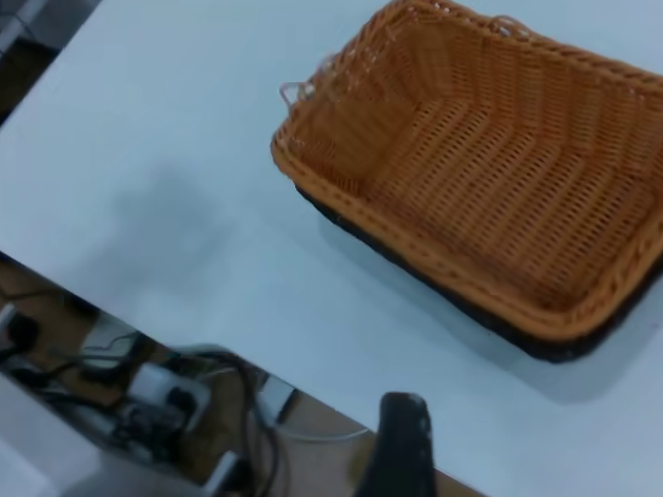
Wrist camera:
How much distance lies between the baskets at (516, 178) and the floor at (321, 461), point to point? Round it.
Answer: 103 centimetres
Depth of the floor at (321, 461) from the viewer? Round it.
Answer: 151 centimetres
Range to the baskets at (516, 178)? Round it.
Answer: 62 centimetres
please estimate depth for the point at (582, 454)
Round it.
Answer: 53 centimetres
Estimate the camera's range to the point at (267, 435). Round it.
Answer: 157 centimetres
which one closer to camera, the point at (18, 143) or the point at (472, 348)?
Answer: The point at (472, 348)
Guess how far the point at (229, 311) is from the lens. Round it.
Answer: 68 centimetres
